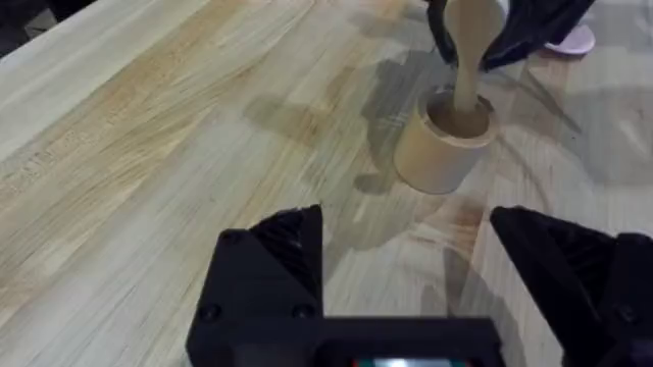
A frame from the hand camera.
- ok so point column 586, row 147 and the container at column 443, row 143, which one is further away from the camera in this shot
Answer in JSON.
- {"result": "point column 586, row 147"}
- Work out whether point column 129, row 181 or point column 570, row 171 is the more distant one. Answer in JSON.
- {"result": "point column 570, row 171"}
- What distance is point column 249, row 252 from the camera at? Answer in centimetres. No need to be exact. Answer in JSON.
- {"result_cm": 11}
- If I'm looking through this camera, how far away is point column 463, row 238? Answer in centimetres. No need to be exact. Answer in JSON.
- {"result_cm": 27}
- From this vantage point, how far off is point column 303, row 158? Answer in centimetres. No need to be exact. Answer in JSON.
- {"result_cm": 29}
- How far does the camera sit from point column 178, row 205? Answer in centimetres. No need to be exact. Answer in JSON.
- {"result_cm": 26}
